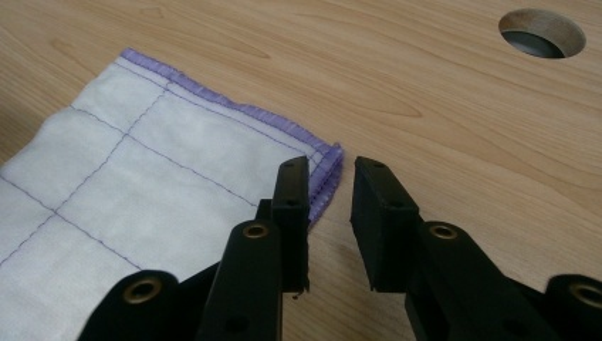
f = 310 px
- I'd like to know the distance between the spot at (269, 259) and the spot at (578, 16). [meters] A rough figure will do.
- roughly 0.26 m
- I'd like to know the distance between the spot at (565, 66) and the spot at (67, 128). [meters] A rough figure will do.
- roughly 0.29 m
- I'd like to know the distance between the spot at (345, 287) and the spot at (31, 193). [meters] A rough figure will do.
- roughly 0.16 m
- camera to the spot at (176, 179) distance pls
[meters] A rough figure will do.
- roughly 0.15 m
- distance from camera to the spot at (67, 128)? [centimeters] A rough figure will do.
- roughly 17 cm
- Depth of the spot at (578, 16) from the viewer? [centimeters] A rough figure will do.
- roughly 20 cm
